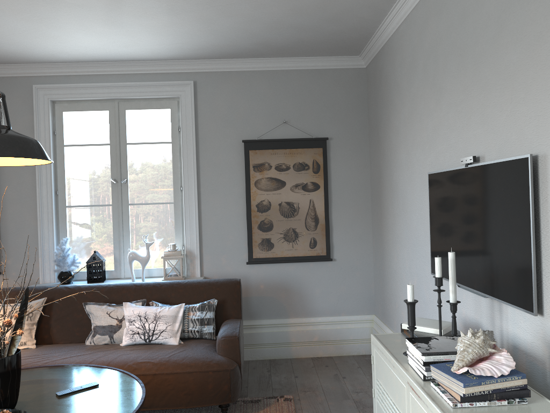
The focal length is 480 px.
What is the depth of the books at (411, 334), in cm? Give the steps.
Opposite edges: (400, 330), (458, 336)
True size ≈ 27.5 cm
Apparent size = √((458 − 400)² + (336 − 330)²) = 58 px
Depth = focal length × true size / apparent size = 480 × 27.5 / 58 = 227.6 cm
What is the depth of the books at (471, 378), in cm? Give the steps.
Opposite edges: (430, 367), (525, 378)
True size ≈ 32.1 cm
Apparent size = √((525 − 430)² + (378 − 367)²) = 96 px
Depth = focal length × true size / apparent size = 480 × 32.1 / 96 = 160.5 cm
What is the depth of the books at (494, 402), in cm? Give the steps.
Opposite edges: (434, 390), (527, 403)
True size ≈ 31.8 cm
Apparent size = √((527 − 434)² + (403 − 390)²) = 94 px
Depth = focal length × true size / apparent size = 480 × 31.8 / 94 = 162.4 cm
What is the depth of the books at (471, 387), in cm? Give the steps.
Opposite edges: (432, 376), (527, 382)
True size ≈ 31.8 cm
Apparent size = √((527 − 432)² + (382 − 376)²) = 95 px
Depth = focal length × true size / apparent size = 480 × 31.8 / 95 = 160.7 cm
